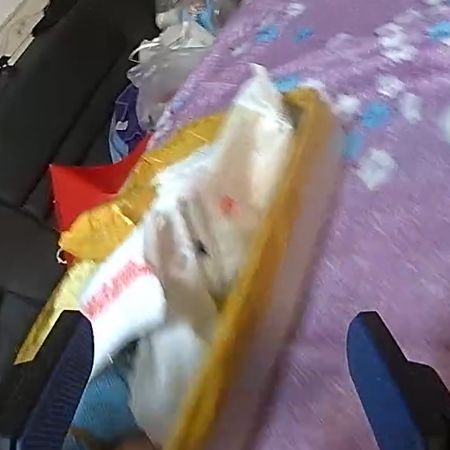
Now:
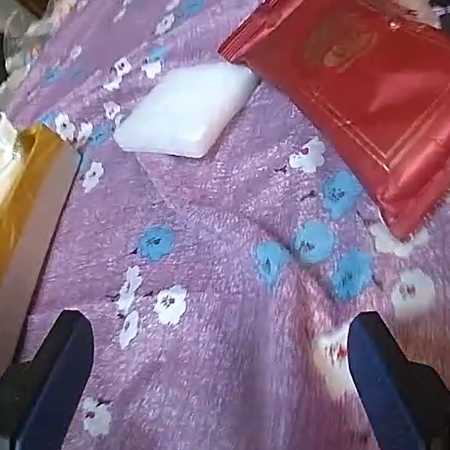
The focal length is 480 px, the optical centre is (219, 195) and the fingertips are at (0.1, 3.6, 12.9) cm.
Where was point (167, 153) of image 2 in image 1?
out of view
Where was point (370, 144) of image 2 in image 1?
out of view
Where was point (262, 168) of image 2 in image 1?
out of view
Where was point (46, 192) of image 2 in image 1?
[317, 181]
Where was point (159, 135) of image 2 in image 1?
out of view
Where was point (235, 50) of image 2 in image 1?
out of view
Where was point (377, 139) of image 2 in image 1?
out of view
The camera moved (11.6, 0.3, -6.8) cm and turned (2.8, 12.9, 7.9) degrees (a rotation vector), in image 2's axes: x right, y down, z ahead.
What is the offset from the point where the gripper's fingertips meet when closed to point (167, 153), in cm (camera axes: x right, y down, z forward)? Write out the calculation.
Same point in image 1: out of view, so can't triangulate
Depth ~ 26.7 cm
Right of the camera = (x - centre x) * depth / focal length = (167 - 219) * 26.7 / 480 = -2.9 cm
Down from the camera = (y - centre y) * depth / focal length = (153 - 195) * 26.7 / 480 = -2.3 cm
From the fingertips = (right, down, depth) - fingertips = (-2.9, -2.3, 26.7) - (0.1, 3.6, 12.9) = (-3.0, -5.9, 13.8) cm
Between the fingers? no
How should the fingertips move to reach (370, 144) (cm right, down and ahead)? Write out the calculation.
Same point in image 1: out of view, so can't triangulate
Depth ~ 17.2 cm
Right of the camera ~ 5.6 cm
Down from the camera ~ -1.9 cm
From the fingertips = (right, down, depth) - fingertips = (5.6, -1.9, 17.2) - (0.1, 3.6, 12.9) = (5.5, -5.5, 4.3) cm
Between the fingers? no
